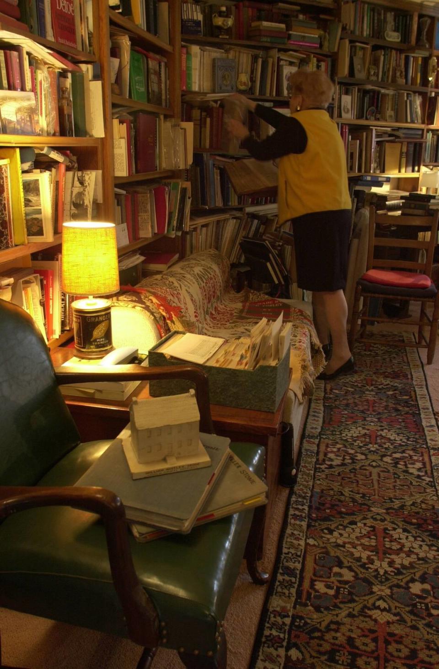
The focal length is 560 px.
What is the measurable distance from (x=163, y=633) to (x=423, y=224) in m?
3.10

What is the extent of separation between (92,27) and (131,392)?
129 cm

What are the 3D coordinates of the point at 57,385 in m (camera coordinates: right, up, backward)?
(-0.44, -0.14, -1.53)

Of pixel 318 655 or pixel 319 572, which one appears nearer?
pixel 318 655

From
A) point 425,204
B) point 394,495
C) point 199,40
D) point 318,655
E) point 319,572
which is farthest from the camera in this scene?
point 425,204

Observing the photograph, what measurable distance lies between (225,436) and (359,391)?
5.48 feet

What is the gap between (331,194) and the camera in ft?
9.03

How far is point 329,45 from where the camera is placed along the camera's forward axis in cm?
407

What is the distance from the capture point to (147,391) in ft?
5.73

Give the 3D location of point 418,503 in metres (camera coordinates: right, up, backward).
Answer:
(0.75, -0.63, -2.11)

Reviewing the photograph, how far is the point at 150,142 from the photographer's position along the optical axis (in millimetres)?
2721

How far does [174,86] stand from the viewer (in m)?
3.15

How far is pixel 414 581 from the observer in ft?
5.65

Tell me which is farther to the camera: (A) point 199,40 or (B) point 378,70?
(B) point 378,70

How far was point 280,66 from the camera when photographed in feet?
12.6

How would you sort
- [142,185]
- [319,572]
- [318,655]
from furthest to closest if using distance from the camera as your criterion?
[142,185] → [319,572] → [318,655]

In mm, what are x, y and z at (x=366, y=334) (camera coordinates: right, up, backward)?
(1026, 2, -3916)

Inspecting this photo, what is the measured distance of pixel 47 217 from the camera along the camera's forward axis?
1690 millimetres

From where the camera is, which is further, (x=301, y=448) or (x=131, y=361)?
(x=301, y=448)

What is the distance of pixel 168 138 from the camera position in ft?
9.84

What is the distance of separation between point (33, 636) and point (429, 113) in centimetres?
486

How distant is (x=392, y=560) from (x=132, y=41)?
252 centimetres

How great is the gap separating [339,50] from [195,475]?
3.86m
